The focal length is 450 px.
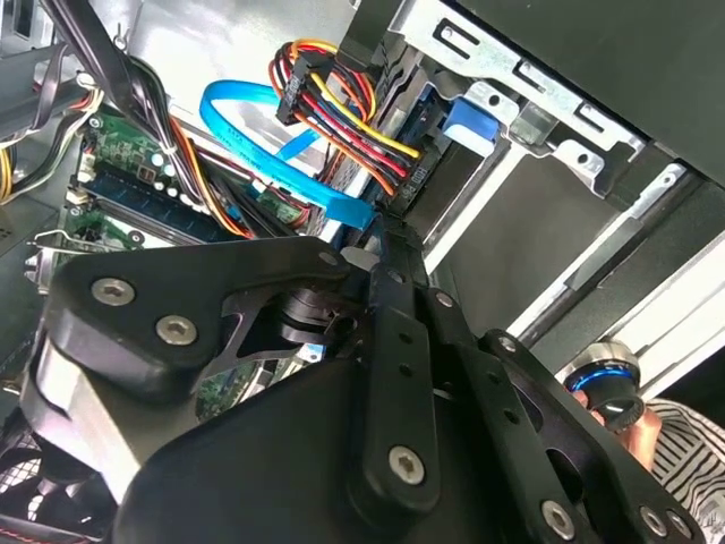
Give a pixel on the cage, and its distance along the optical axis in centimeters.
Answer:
(534, 125), 14.4 centimeters

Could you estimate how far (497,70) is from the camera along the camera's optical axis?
120mm

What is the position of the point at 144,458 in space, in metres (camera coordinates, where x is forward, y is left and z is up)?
(0.060, 0.029, -0.026)

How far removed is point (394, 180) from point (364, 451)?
0.11 m

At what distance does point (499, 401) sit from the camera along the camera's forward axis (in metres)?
0.09

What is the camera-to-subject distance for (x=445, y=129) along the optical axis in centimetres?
13.9

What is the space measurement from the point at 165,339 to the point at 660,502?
9.3cm

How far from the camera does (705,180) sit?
132mm

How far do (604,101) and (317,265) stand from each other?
3.45 inches

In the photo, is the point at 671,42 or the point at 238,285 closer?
the point at 238,285

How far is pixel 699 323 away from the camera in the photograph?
385mm

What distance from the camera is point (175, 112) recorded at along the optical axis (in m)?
0.29

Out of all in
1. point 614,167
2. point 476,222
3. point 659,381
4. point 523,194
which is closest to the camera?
point 614,167

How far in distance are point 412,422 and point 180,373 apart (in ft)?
0.12

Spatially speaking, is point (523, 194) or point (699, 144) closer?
point (699, 144)

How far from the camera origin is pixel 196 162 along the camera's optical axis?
9.53 inches

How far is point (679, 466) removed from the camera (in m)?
0.58

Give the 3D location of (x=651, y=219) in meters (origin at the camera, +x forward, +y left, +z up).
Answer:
(0.142, -0.093, 0.016)
